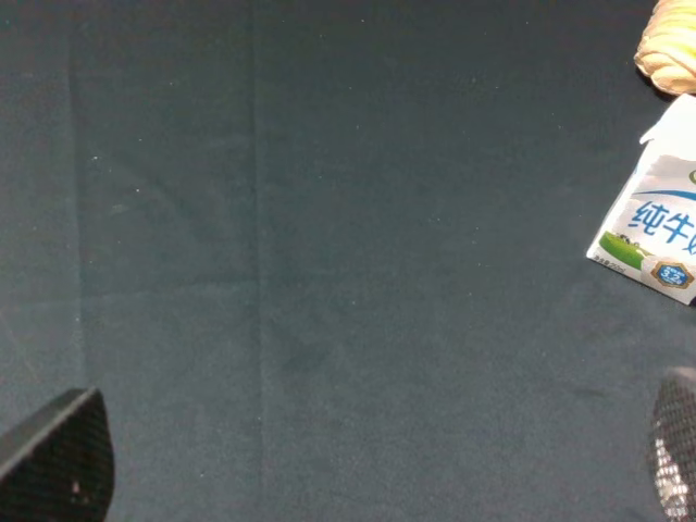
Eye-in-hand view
[request] How much distance separates the camera from the point at <461, 281> (cm)? Number only.
[reply] 40.1
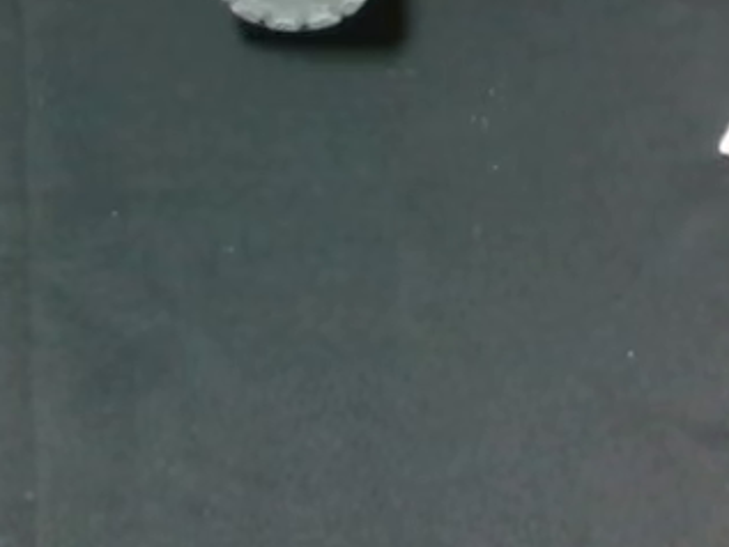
[request] How much distance separates the camera from the point at <63, 260> (cm)? Number only.
[reply] 38.4
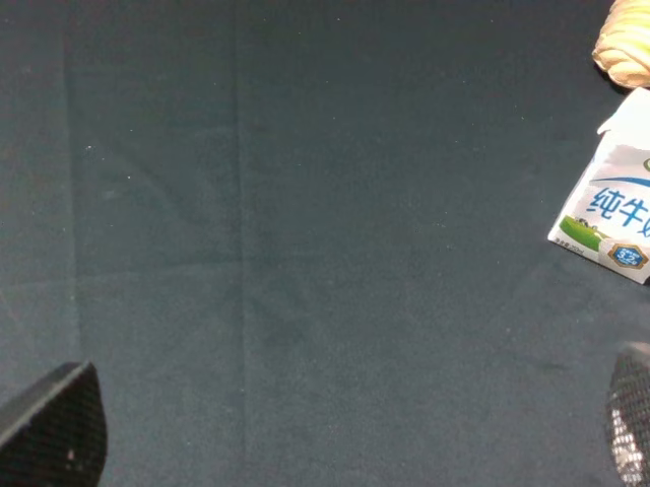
[request] How much distance separates the camera from the point at <101, 227> (cm)? Number only.
[reply] 41.3
